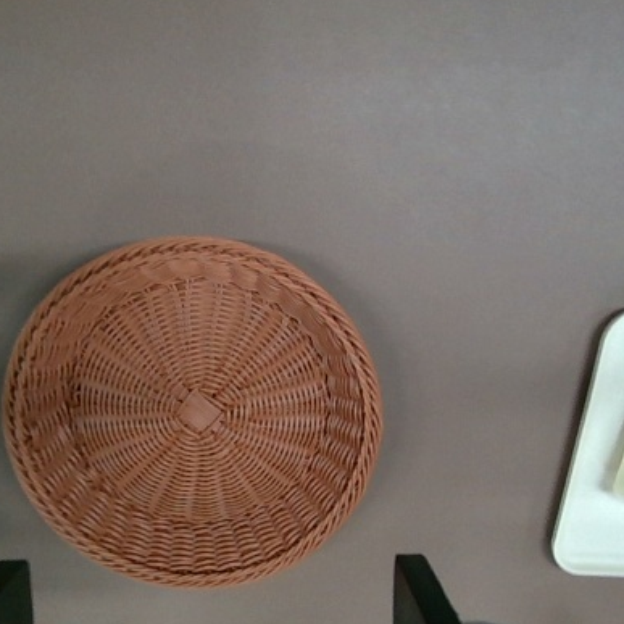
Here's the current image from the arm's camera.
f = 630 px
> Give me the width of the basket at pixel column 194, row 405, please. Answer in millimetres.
Around 291 mm across.
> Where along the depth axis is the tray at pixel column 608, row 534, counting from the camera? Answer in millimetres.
606 mm, roughly.
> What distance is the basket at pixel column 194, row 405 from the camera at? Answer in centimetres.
53 cm.
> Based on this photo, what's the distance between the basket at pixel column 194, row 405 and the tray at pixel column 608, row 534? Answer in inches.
17 in or so.
